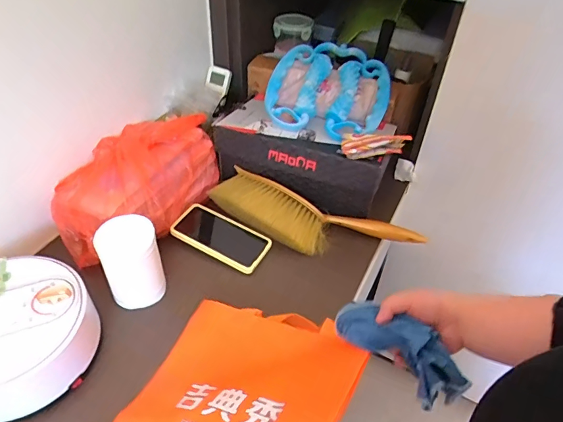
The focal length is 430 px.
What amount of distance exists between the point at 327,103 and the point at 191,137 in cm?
27.9

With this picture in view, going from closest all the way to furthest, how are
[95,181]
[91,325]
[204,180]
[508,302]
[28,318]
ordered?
[508,302]
[28,318]
[91,325]
[95,181]
[204,180]

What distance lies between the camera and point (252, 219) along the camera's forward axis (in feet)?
2.517

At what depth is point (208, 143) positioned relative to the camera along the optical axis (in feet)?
2.662

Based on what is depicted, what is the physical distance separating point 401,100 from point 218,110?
1.241 feet

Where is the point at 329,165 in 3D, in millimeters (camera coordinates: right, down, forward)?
(84, -81, 751)

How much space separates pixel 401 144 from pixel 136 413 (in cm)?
57.3

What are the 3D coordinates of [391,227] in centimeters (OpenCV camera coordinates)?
(20.2, 3.1, 78.5)

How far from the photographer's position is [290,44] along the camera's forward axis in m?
1.082

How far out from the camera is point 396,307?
19.63 inches

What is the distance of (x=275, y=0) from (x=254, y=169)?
53.2 centimetres

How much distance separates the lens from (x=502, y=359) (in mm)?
457

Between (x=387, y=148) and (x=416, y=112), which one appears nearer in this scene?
(x=387, y=148)

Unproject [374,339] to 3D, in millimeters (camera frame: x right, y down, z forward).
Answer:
(108, 149, 496)

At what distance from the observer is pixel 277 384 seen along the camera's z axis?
0.505 meters

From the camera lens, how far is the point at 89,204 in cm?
67.5

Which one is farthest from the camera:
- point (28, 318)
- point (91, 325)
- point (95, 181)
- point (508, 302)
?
point (95, 181)

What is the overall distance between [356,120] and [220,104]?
0.289 metres

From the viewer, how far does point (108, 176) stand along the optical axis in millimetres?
694

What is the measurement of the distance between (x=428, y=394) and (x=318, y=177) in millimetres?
410

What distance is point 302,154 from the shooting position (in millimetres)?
754

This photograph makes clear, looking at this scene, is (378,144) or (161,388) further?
(378,144)

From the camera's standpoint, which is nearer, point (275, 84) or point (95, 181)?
point (95, 181)
